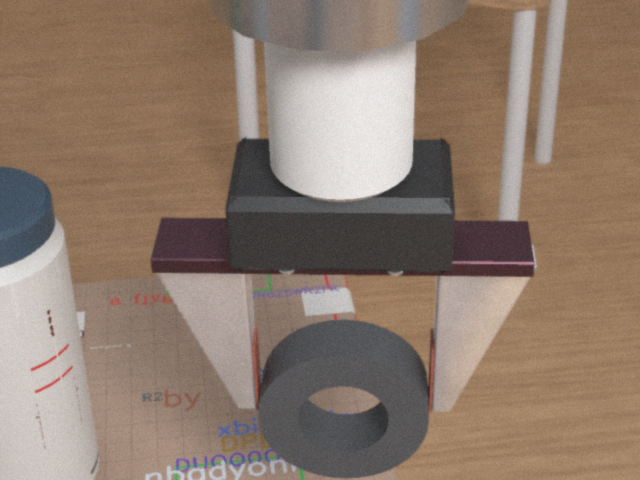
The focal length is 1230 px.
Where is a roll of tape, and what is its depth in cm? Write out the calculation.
Pixel: (344, 365)
Opposite edges: (260, 393), (428, 405)
Size in pixels = √((428 - 260)² + (405 - 393)²) = 168 px
Real size ≈ 5.8 cm
Depth = focal length · real size / size in pixels = 1230 · 5.8 / 168 = 42.5 cm
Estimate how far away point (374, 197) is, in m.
0.367
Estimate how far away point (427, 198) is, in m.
0.367
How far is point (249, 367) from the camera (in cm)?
42.4
